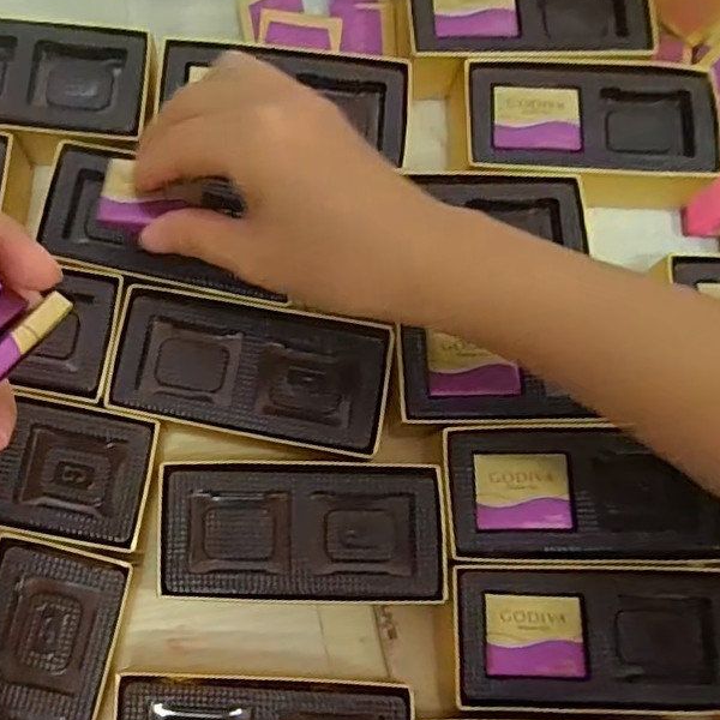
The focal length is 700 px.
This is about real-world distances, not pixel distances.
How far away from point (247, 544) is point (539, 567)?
11.8cm

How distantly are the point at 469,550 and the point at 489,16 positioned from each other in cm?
25.0

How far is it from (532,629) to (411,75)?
9.86 inches

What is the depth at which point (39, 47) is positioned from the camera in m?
0.32

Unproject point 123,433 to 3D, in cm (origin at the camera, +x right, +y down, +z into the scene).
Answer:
(-9.9, 3.2, 27.5)

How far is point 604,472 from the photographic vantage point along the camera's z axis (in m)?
0.31

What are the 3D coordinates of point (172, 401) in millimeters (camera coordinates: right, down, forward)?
(-81, 19, 286)

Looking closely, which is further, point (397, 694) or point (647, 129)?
point (647, 129)

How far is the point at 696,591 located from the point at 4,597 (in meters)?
0.28

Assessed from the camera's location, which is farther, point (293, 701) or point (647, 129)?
point (647, 129)

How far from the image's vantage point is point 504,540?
0.29 metres

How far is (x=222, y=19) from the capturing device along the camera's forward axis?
369 millimetres

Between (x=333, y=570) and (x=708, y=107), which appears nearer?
(x=333, y=570)

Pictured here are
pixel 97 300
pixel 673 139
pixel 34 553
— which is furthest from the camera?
pixel 673 139

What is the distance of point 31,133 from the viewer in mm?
308

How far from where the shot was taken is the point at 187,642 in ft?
0.93

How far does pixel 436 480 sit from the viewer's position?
0.29m

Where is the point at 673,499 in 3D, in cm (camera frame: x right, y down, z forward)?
(12.7, 6.2, 31.0)

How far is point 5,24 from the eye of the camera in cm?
31.8

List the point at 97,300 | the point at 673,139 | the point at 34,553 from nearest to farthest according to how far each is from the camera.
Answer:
the point at 34,553 → the point at 97,300 → the point at 673,139

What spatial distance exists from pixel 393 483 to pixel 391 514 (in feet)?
0.04

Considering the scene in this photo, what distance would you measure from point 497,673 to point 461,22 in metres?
0.29

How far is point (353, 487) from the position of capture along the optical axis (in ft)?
0.95
